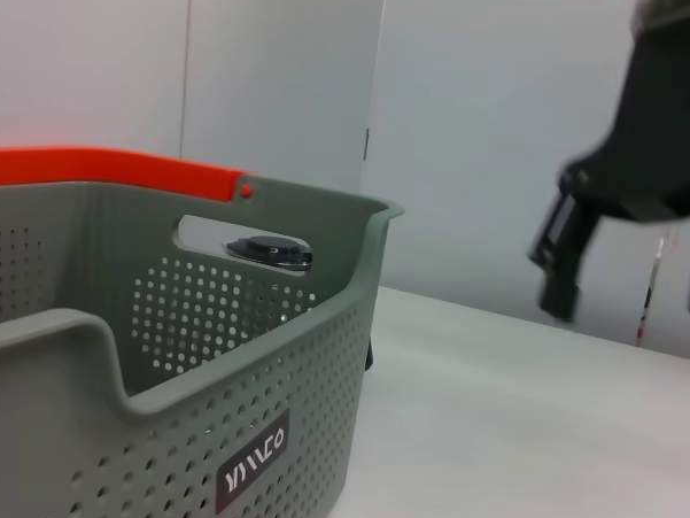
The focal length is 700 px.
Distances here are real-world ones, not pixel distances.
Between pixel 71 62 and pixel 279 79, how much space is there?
0.287m

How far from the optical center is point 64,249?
0.500 meters

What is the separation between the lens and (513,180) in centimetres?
92.0

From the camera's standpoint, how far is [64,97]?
1.613 feet

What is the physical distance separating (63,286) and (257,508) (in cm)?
27.4

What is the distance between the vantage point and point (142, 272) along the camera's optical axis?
51.9 centimetres

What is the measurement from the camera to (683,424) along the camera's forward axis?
636 millimetres

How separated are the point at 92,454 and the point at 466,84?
806 mm

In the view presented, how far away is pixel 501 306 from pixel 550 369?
231 millimetres

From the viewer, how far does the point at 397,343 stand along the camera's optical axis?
74.5 centimetres

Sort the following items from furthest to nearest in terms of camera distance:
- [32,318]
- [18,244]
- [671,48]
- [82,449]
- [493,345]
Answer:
[493,345] → [18,244] → [671,48] → [82,449] → [32,318]

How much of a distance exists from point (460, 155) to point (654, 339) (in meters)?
0.338

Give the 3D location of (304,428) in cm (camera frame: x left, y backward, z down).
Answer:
(2.0, -34.0, 8.3)

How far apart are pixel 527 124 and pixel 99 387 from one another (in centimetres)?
79.7

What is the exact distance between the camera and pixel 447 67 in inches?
36.41

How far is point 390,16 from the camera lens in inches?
37.00

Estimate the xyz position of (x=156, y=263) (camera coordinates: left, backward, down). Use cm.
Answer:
(13.9, -51.5, 0.3)

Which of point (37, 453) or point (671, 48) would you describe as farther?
point (671, 48)

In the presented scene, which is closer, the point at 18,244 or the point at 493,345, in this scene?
the point at 18,244

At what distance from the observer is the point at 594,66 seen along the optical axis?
863mm

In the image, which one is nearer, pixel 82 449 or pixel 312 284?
pixel 82 449

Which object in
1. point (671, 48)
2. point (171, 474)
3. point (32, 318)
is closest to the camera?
point (32, 318)

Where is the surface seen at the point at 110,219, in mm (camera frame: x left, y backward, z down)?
(172, -513, -29)
